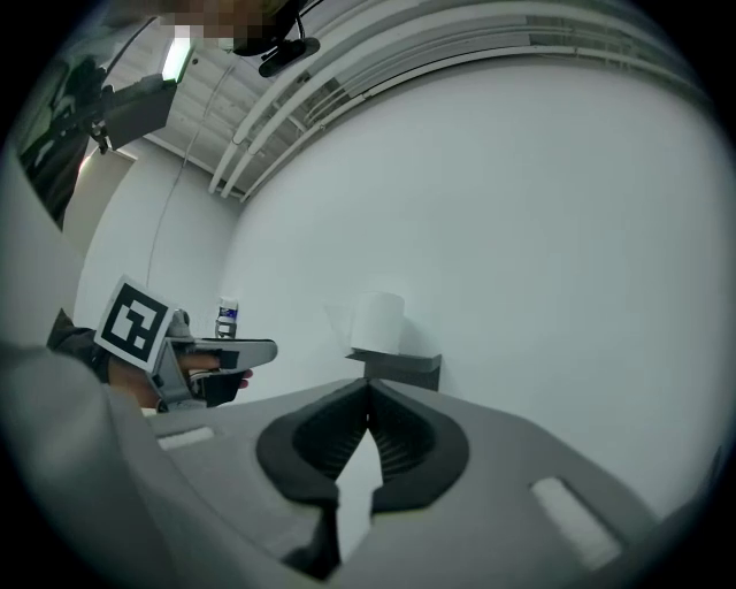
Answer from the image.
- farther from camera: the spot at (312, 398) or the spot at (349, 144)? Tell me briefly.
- Farther: the spot at (349, 144)
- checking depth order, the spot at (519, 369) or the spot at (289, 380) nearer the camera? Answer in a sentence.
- The spot at (519, 369) sits closer.
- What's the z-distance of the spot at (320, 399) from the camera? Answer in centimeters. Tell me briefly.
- Somewhere near 7.6 centimetres.
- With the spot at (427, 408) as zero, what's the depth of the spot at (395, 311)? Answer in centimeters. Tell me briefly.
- Roughly 23.8 centimetres.
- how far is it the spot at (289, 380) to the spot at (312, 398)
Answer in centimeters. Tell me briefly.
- Looks like 57.9 centimetres.
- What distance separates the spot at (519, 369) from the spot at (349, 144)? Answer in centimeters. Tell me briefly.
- Roughly 114.4 centimetres in a straight line.
